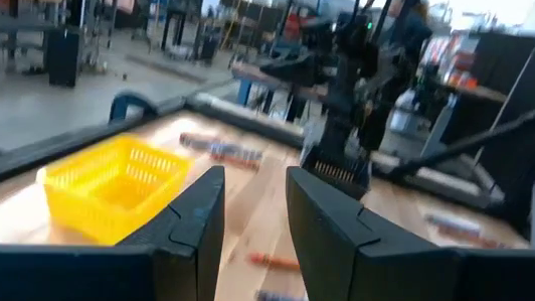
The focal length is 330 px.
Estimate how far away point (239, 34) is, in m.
5.252
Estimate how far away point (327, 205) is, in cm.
7.6
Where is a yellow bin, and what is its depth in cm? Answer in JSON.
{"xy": [112, 184], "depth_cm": 43.1}
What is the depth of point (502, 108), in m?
3.618
